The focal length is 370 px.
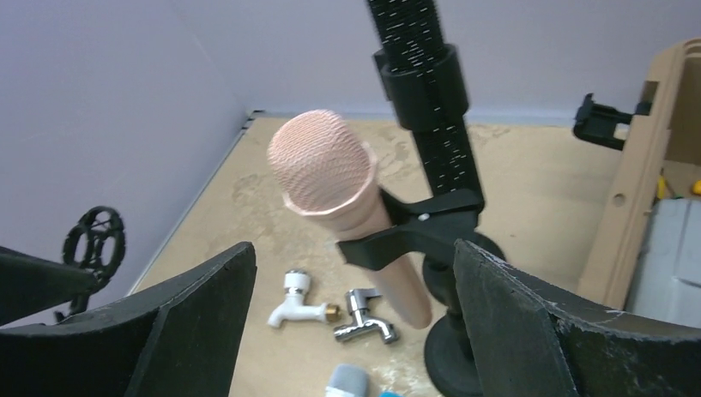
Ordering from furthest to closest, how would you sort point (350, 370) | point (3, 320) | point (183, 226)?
point (183, 226), point (350, 370), point (3, 320)

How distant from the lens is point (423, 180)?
60.7 cm

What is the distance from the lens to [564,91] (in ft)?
1.854

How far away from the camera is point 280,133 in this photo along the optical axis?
0.175 metres

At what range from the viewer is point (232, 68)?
0.834m

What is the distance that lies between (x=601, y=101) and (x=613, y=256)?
1.238 feet

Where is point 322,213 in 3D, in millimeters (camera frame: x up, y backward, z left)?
(-7, -177, 13)

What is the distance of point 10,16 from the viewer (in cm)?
54.7

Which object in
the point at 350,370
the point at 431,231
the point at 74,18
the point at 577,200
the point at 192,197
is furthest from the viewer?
the point at 192,197

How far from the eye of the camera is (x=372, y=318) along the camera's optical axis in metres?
0.479

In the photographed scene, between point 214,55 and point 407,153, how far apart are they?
495 millimetres

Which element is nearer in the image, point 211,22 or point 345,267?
point 345,267

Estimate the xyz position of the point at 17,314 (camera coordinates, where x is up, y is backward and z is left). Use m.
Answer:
(-0.074, -0.237, 0.212)

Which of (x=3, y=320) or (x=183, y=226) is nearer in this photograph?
(x=3, y=320)

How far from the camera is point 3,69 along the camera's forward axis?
21.54 inches

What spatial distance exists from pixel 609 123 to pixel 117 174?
0.779 m

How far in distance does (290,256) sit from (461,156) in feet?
1.346

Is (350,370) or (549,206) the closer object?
(350,370)

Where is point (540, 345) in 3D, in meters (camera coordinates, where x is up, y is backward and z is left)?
(-0.031, -0.076, -0.040)

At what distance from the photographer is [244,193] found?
74.1cm

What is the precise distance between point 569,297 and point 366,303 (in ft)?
1.408

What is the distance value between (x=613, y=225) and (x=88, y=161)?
76.7 centimetres

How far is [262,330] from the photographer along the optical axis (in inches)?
21.40
